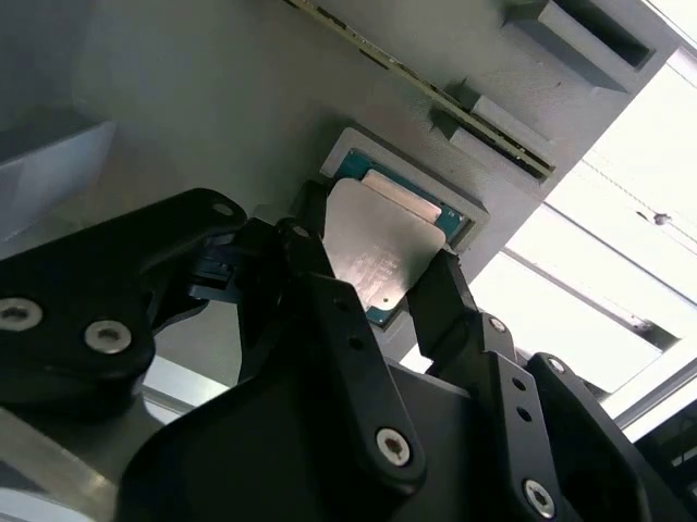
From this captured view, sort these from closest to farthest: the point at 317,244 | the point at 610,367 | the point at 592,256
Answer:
1. the point at 317,244
2. the point at 592,256
3. the point at 610,367

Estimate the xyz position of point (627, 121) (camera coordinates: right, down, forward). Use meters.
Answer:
(0.096, -0.047, 0.146)

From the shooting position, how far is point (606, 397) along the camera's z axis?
0.208 meters

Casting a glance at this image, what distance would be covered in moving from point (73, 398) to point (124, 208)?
0.120 metres

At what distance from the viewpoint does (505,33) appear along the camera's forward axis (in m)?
0.129

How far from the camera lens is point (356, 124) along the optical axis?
0.469 feet

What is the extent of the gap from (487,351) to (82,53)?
0.150 m

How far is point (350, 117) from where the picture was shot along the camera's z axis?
14.2cm

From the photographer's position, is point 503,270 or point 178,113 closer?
point 178,113

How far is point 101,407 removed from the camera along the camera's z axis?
59mm

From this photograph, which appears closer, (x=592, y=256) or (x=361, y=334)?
(x=361, y=334)

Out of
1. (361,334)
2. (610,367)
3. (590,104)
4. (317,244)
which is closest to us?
(361,334)

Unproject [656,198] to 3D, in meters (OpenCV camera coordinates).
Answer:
(0.116, -0.023, 0.160)

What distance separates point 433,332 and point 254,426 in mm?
80

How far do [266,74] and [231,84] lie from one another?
0.47 inches

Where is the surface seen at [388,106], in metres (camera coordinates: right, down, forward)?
(0.013, -0.050, 0.140)

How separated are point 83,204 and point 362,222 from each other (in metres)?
0.105

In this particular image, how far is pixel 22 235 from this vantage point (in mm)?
166

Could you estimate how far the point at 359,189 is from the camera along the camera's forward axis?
0.452ft

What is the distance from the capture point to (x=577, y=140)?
143mm

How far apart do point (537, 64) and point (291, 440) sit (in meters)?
0.130

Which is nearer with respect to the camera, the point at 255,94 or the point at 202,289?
the point at 202,289

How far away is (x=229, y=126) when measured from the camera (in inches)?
5.69
